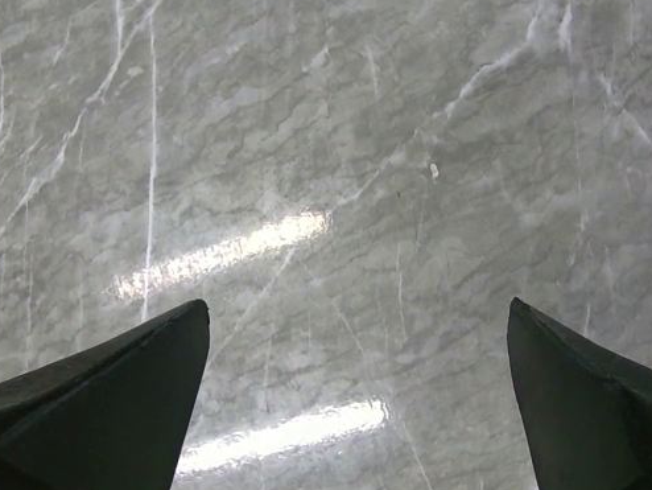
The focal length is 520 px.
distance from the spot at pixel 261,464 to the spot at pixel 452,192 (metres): 0.18
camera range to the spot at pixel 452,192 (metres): 0.25
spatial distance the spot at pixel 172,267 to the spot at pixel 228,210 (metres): 0.05
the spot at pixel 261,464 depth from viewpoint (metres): 0.28
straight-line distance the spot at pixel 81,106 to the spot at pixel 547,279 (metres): 0.27
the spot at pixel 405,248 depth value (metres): 0.26
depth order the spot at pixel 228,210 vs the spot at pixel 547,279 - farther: spot at pixel 228,210
